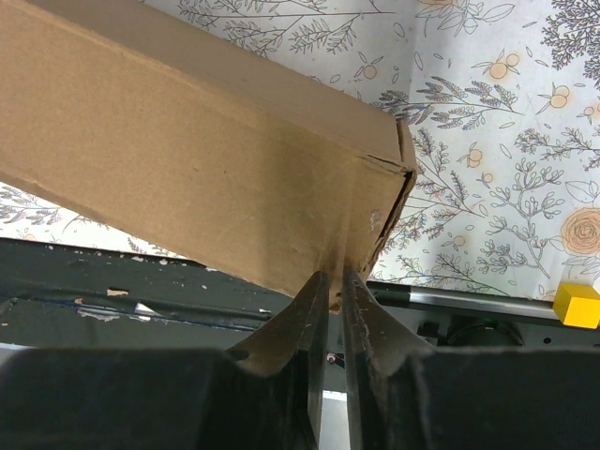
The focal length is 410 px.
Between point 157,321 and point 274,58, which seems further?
point 157,321

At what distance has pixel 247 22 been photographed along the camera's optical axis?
295 millimetres

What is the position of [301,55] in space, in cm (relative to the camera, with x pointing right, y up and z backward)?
(0.2, 12.3, -29.5)

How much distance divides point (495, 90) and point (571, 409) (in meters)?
0.293

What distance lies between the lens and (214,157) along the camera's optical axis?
0.137 meters

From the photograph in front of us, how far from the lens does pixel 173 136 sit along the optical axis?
0.451 feet

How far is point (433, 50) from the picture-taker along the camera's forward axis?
27.5cm

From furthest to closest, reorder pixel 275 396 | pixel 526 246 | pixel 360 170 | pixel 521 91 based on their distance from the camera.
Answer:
pixel 526 246 → pixel 521 91 → pixel 360 170 → pixel 275 396

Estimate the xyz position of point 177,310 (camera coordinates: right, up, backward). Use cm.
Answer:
(-11.5, -8.2, -39.7)

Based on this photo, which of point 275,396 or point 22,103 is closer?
point 275,396

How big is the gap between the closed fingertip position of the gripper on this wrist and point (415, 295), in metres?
0.215

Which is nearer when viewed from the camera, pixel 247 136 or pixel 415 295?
pixel 247 136

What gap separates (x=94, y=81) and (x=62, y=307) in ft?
1.165

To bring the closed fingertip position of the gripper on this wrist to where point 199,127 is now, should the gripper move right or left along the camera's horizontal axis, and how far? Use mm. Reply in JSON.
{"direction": "left", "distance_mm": 45}

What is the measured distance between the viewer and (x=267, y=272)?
0.148 meters

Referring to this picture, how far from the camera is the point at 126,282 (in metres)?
0.398

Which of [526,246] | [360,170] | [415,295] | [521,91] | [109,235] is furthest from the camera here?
[109,235]

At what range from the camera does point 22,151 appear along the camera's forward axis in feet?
0.481

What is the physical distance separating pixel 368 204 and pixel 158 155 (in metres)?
0.072

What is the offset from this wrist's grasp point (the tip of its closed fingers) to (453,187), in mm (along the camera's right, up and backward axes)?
(105, 49, -155)

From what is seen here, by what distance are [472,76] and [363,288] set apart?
222 millimetres

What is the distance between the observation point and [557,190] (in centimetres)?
28.7

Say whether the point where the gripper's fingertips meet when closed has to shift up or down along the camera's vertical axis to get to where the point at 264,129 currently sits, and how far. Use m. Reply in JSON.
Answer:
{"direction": "up", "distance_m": 0.050}

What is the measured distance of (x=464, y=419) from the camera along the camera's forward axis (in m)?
0.032

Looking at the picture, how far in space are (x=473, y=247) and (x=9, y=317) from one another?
1.512 ft

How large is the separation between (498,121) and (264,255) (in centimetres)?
22.3

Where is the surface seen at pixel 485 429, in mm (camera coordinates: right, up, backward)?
(14, -15, -29)
